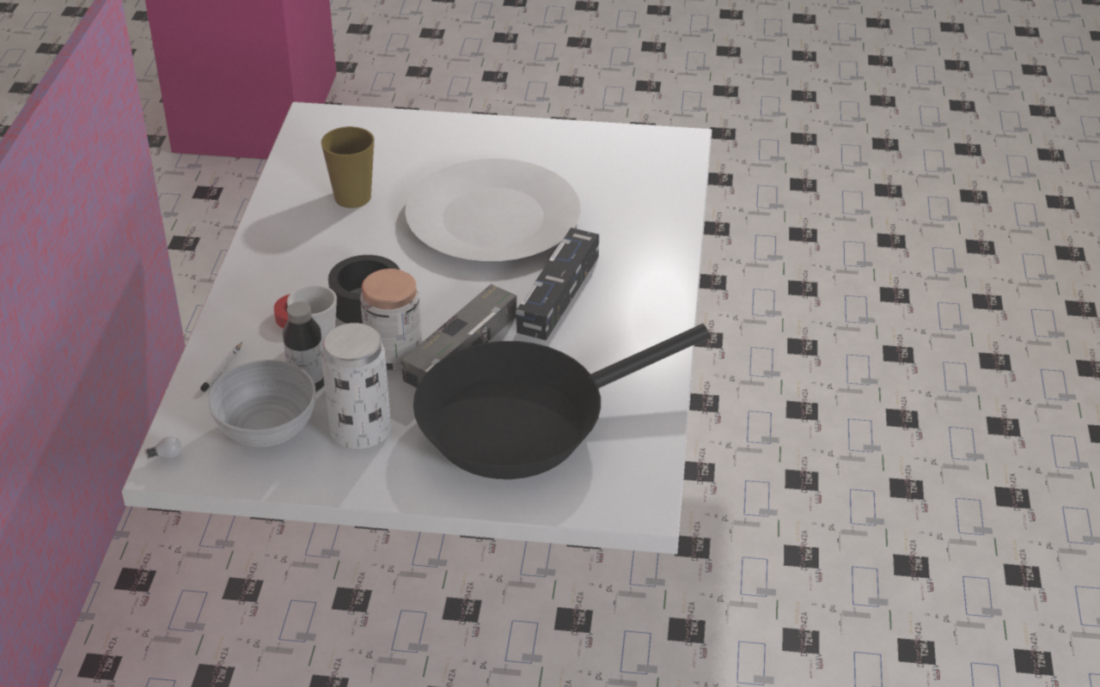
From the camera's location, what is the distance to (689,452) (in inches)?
118.24

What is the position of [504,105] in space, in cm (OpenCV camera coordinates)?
(-10.4, -55.2, 388.5)

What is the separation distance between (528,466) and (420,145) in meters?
0.79

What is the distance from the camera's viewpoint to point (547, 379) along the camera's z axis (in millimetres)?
2225

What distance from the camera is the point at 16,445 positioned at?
2.41 meters

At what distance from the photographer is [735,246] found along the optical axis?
3470mm

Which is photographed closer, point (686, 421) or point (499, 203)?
point (686, 421)

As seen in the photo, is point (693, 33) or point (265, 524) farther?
point (693, 33)

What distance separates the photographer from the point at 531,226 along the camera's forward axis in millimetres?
2497

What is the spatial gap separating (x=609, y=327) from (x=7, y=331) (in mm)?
842

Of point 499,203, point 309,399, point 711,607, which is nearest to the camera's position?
point 309,399

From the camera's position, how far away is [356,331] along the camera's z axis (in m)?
2.08

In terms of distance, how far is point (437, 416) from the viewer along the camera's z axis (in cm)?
217.8

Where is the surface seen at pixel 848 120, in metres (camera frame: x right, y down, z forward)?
(0.682, -0.510, 3.836)

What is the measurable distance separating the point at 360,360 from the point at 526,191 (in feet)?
2.00

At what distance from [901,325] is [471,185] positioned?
3.582ft

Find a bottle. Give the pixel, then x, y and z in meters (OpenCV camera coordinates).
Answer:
(304, 342), at (-0.316, -0.002, 2.163)

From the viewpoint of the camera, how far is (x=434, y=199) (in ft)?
8.32
